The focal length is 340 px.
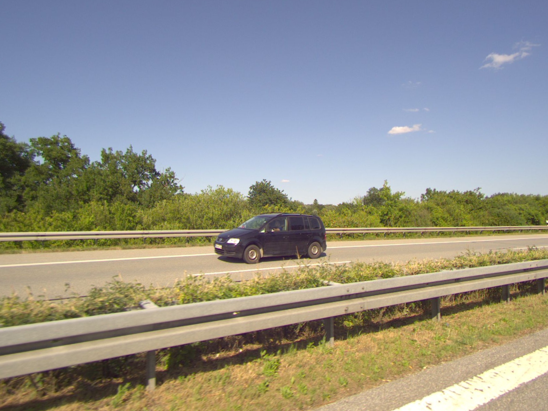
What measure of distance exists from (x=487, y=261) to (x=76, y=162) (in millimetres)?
49043

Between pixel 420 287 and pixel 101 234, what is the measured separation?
13613 millimetres

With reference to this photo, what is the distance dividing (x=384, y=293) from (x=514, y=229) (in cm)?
3557

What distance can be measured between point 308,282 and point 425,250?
13587 mm

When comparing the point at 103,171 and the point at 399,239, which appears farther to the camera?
the point at 103,171

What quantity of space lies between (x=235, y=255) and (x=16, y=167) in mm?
56772

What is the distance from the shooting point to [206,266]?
32.9 feet

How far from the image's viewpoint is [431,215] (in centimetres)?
3269

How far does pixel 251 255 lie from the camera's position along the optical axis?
1250cm

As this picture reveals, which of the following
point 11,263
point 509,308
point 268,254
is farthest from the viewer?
point 268,254

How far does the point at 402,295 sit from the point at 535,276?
4.47m

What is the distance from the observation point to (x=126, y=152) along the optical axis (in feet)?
160

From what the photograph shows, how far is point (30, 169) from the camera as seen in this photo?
160 ft

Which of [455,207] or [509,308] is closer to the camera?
[509,308]

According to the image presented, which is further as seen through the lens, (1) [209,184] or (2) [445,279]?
(1) [209,184]

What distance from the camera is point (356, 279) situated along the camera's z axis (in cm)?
416

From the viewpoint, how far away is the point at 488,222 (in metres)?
30.7

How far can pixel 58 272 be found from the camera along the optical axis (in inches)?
343

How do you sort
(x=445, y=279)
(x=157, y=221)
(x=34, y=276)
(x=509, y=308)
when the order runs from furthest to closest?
(x=157, y=221)
(x=34, y=276)
(x=509, y=308)
(x=445, y=279)

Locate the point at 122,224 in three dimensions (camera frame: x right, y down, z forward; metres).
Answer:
(-8.10, 0.99, 17.99)

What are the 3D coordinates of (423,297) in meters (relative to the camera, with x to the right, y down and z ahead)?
(2.00, 1.19, 4.72)

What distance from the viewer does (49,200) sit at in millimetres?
42084

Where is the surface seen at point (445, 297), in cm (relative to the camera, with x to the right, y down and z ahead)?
(291, 150, 598)
